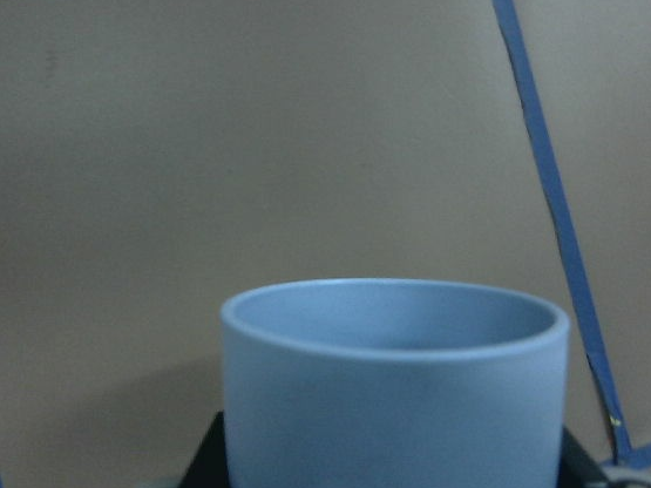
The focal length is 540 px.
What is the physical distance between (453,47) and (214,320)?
6.04 inches

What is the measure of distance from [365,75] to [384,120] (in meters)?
0.020

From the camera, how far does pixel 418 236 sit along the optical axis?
0.747 ft

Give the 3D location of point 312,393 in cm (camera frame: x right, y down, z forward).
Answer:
(-0.2, 2.8, 10.3)

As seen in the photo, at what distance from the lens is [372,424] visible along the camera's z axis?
0.099 metres

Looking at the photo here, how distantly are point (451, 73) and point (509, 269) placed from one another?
89 millimetres

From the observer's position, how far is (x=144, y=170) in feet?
0.679

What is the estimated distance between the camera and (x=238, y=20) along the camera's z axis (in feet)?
0.711

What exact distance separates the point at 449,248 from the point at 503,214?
30 mm

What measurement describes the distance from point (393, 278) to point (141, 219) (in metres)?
0.101

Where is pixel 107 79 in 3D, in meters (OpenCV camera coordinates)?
(-0.082, -0.062, 0.206)

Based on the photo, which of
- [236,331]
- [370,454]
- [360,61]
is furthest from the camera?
[360,61]

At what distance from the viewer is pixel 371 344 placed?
0.166 meters

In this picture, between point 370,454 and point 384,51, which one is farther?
point 384,51

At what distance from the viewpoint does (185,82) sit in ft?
0.694

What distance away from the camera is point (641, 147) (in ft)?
0.823

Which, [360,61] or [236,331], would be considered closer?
[236,331]

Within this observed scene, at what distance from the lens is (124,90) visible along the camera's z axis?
8.14 inches

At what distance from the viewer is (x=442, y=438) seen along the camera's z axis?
0.102 meters

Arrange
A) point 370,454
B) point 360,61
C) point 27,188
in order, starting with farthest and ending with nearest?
point 360,61 > point 27,188 > point 370,454

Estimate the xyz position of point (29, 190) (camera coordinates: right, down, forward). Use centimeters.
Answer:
(-10.7, -1.9, 19.9)

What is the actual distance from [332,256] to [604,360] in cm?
13.3
